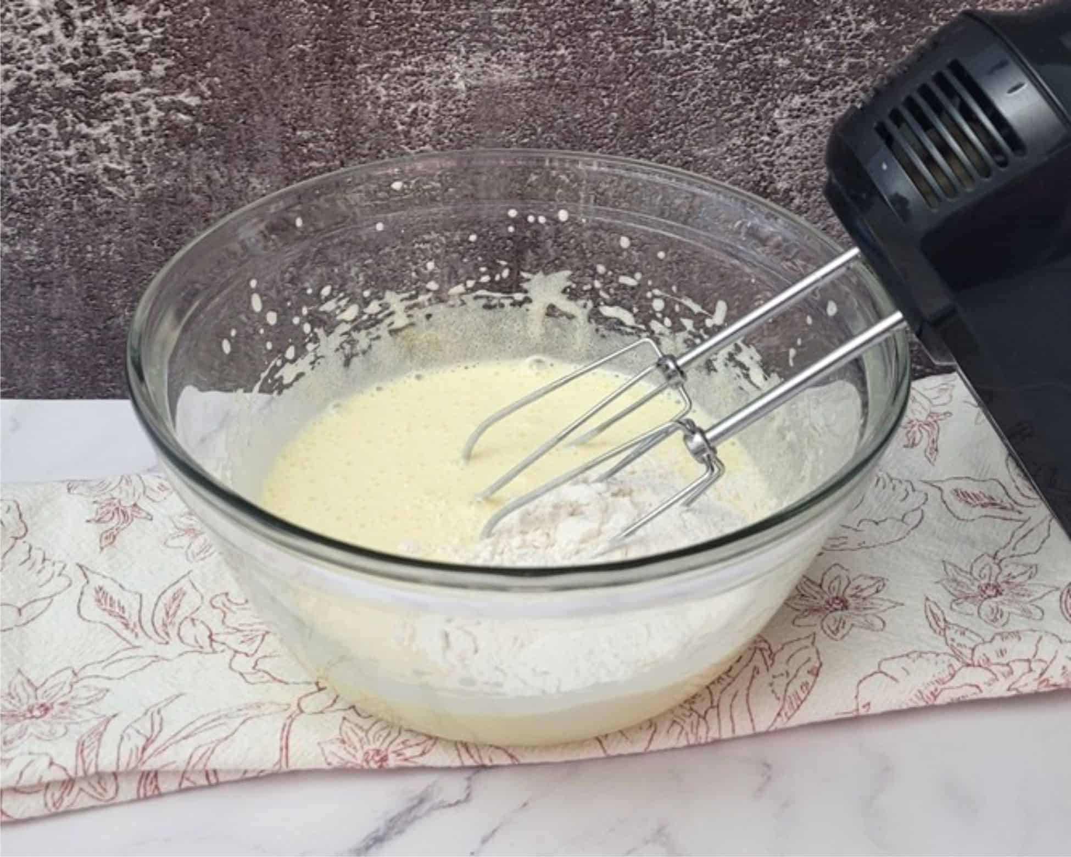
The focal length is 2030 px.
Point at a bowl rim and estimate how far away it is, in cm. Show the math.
Pixel: (467, 571)
Endpoints: (129, 394), (901, 421)
Span in pixels = √((901 − 129)² + (421 − 394)²) = 772 px
Actual span ≈ 21.2 cm
Distance from the camera = focal length × actual span ÷ span in pixels = 2030 × 21.2 ÷ 772 = 55.7 cm
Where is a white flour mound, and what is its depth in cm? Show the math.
Pixel: (604, 518)
Endpoints: (478, 542), (732, 504)
Span in pixels = √((732 − 478)² + (542 − 504)²) = 257 px
Actual span ≈ 8.1 cm
Distance from the camera = focal length × actual span ÷ span in pixels = 2030 × 8.1 ÷ 257 = 64.0 cm
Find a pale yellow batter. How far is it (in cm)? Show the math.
Pixel: (424, 469)
Endpoints: (266, 478), (732, 444)
Span in pixels = √((732 − 266)² + (478 − 444)²) = 467 px
Actual span ≈ 16.1 cm
Distance from the camera = focal length × actual span ÷ span in pixels = 2030 × 16.1 ÷ 467 = 70.0 cm
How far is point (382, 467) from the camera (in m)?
0.690
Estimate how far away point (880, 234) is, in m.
0.552
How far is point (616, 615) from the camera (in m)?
0.562
